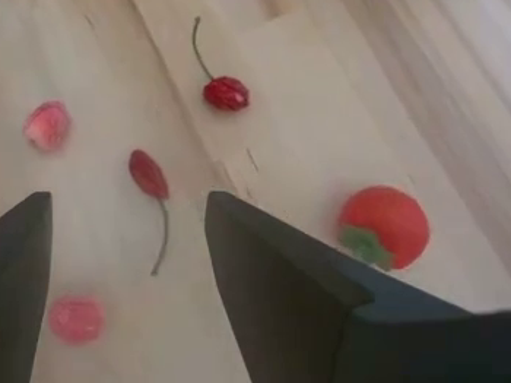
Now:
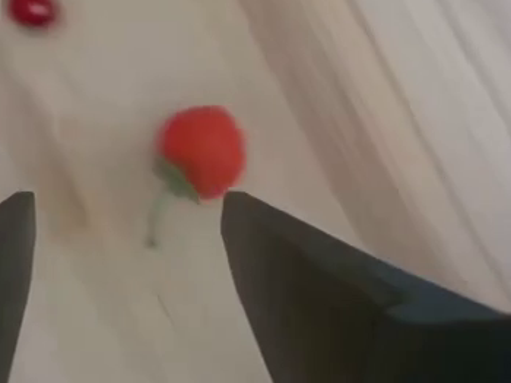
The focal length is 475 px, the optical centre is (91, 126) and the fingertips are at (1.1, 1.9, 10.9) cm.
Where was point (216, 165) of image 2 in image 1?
[409, 237]
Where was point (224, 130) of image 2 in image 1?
[412, 207]
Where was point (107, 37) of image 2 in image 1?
[288, 124]
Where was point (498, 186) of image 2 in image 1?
out of view
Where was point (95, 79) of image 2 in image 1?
[279, 158]
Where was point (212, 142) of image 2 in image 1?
[404, 216]
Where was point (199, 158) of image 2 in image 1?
[393, 229]
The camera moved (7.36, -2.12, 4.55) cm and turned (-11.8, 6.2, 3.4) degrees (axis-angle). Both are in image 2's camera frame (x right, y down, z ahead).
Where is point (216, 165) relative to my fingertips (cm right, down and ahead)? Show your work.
In image 1: (409, 237)
Lens distortion: small
With the camera's turn undone = (409, 237) rotated by (11.8, -6.2, -3.4) degrees = (336, 118)
Parallax in x = 336 - 216 = 120 px
Pixels from centre = 336 - 91 = 245 px
Depth = (focal length · move right - pixels from centre · move ahead) / parallax = (475 · 7.36 - 245 · 4.55) / 120 = (3496 - 1114.75) / 120 = 2381.25 / 120 = 19.8 cm
Right of the camera = (x - centre x) · depth / focal length = (216 - 91) · 19.8 / 475 = 5.2 cm
Down from the camera = (y - centre y) · depth / focal length = (165 - 126) · 19.8 / 475 = 1.6 cm
Offset = (right, down, depth) - fingertips = (5.2, 1.6, 19.8) - (1.1, 1.9, 10.9) = (4.1, -0.3, 8.9) cm
Is that point where the fingertips would close? no
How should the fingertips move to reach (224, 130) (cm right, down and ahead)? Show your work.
In image 1: (412, 207)
Lens distortion: small
With the camera's turn undone = (412, 207) rotated by (11.8, -6.2, -3.4) degrees = (340, 90)
Parallax in x = 340 - 224 = 116 px
Pixels from centre = 340 - 91 = 249 px
Depth = (focal length · move right - pixels from centre · move ahead) / parallax = (475 · 7.36 - 249 · 4.55) / 116 = (3496 - 1132.95) / 116 = 2363.05 / 116 = 20.4 cm
Right of the camera = (x - centre x) · depth / focal length = (224 - 91) · 20.4 / 475 = 5.7 cm
Down from the camera = (y - centre y) · depth / focal length = (130 - 126) · 20.4 / 475 = 0.2 cm
Offset = (right, down, depth) - fingertips = (5.7, 0.2, 20.4) - (1.1, 1.9, 10.9) = (4.6, -1.7, 9.5) cm
Is that point where the fingertips would close? no
